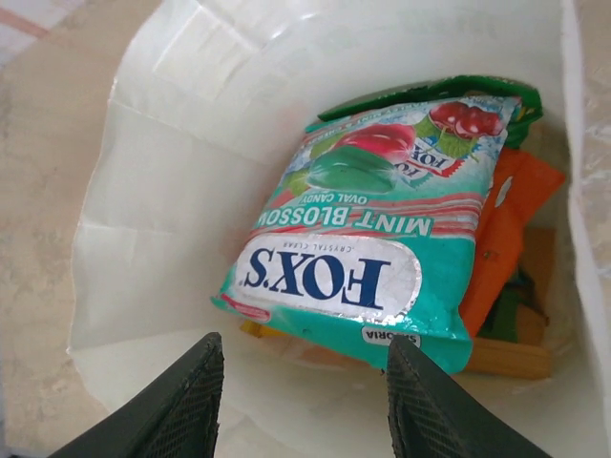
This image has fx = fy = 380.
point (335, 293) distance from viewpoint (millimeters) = 159
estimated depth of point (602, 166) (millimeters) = 270
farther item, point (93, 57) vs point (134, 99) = point (93, 57)
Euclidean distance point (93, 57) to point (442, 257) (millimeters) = 639
